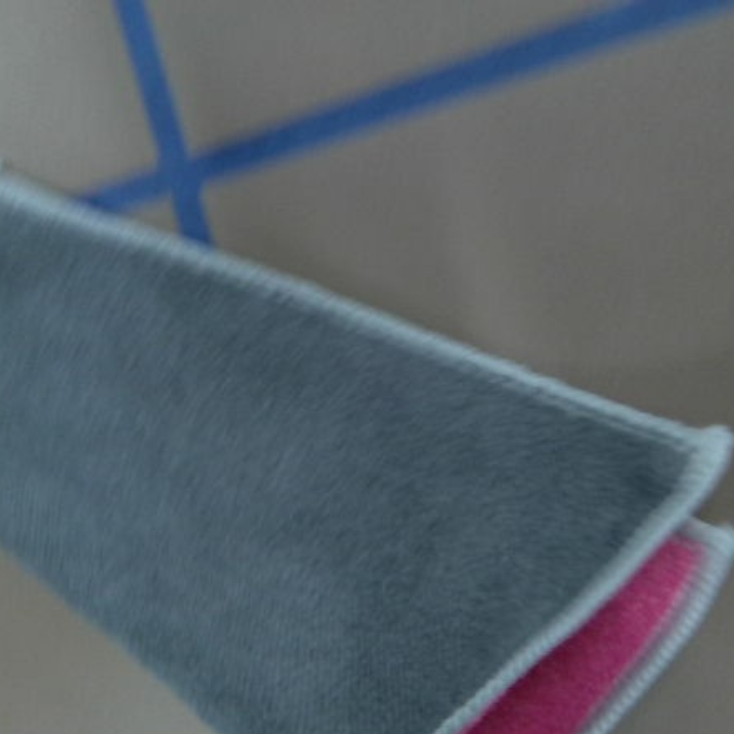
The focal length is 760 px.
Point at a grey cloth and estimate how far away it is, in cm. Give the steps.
Pixel: (332, 514)
Edges: (199, 709), (345, 302)
Span in the image = sqrt((345 - 199)^2 + (709 - 302)^2) = 432 px
Real span ≈ 13.7 cm
Depth = focal length * real span / span in the image = 760 * 13.7 / 432 = 24.1 cm
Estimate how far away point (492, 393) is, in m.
0.206
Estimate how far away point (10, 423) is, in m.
0.259
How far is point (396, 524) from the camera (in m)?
0.218
